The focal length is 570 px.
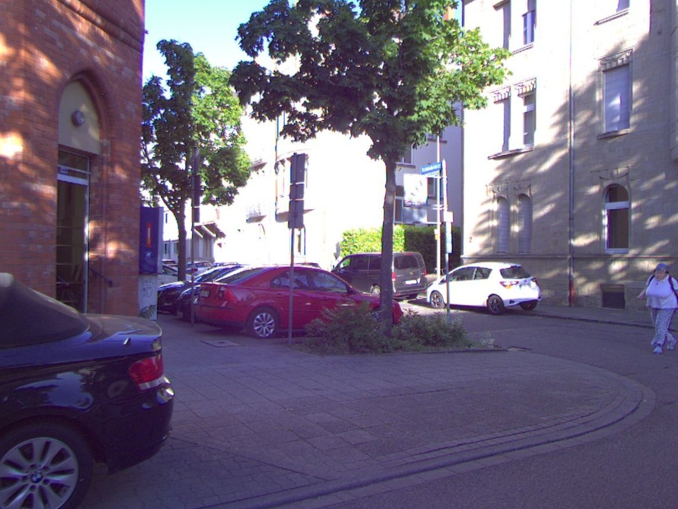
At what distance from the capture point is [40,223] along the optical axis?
6.69 m

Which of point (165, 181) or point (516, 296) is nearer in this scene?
point (516, 296)

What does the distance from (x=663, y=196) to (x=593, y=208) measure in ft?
7.26

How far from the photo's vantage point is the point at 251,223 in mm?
40640

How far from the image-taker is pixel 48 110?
6.80 m

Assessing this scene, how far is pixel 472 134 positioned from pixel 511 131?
187 cm

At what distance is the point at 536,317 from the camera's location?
1559 cm

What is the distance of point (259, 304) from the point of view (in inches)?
435

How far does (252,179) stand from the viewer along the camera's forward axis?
40.5 m

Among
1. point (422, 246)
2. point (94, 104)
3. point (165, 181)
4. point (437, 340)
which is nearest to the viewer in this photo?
point (94, 104)

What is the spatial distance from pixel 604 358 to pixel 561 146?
37.6 feet

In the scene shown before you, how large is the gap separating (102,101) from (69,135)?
79 centimetres

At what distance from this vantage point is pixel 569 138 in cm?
1948

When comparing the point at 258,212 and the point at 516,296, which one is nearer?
the point at 516,296

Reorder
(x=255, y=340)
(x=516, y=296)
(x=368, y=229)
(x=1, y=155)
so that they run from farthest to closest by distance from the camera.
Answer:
(x=368, y=229)
(x=516, y=296)
(x=255, y=340)
(x=1, y=155)

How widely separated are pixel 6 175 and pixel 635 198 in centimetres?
1704

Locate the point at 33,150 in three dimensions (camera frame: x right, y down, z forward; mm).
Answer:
(-3606, -1171, 6571)

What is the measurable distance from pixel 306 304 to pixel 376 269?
1.67m

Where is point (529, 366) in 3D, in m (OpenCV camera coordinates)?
(2.77, 1.57, 8.59)

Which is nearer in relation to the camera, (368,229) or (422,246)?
(368,229)

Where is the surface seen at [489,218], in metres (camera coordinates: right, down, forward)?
(5.69, -1.34, 22.24)

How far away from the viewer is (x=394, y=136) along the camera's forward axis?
441 inches

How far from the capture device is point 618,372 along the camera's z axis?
8548mm
